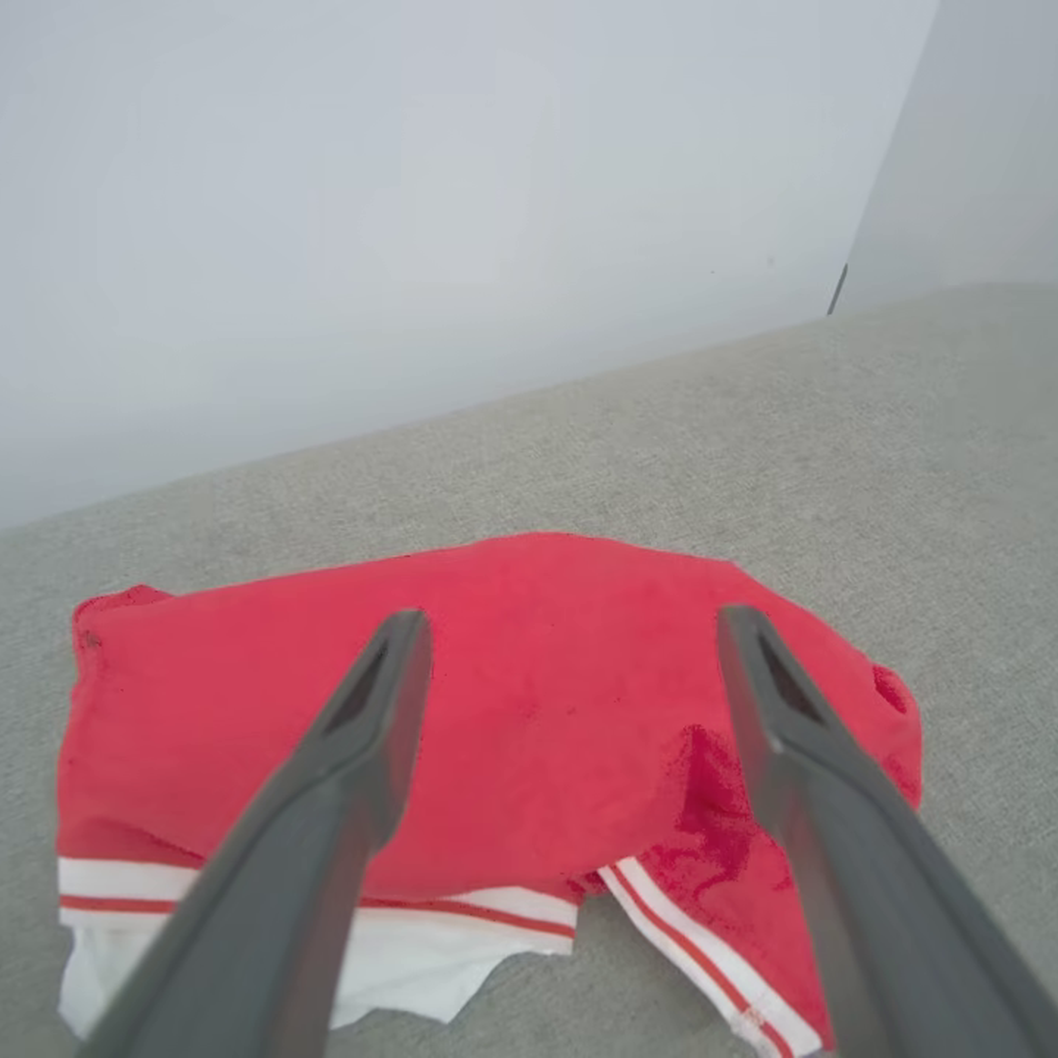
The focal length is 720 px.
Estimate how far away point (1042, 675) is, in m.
0.323
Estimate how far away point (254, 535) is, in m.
0.355
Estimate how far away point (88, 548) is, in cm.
34.7
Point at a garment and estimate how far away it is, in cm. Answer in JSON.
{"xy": [579, 788], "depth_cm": 21.4}
